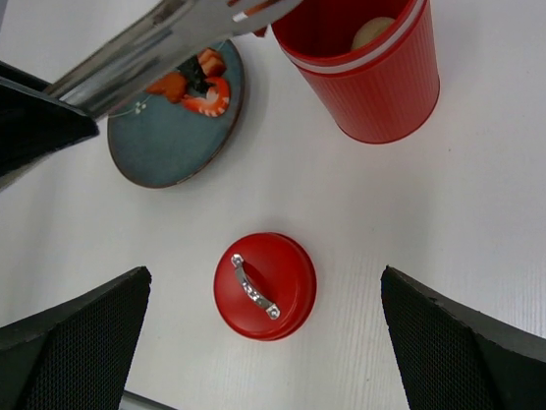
spatial distance the surface at x=135, y=77 to the surface at x=92, y=131: 0.037 m.
the surface at x=269, y=283 distance from the surface at x=349, y=402: 0.128 m.
the surface at x=112, y=89 to the surface at x=463, y=233 straight line: 0.290 m.
depth of the surface at x=349, y=402: 0.337 m.
depth of the surface at x=112, y=89: 0.207 m.
depth order the surface at x=92, y=131 vs the surface at x=539, y=82 - farther: The surface at x=539, y=82.
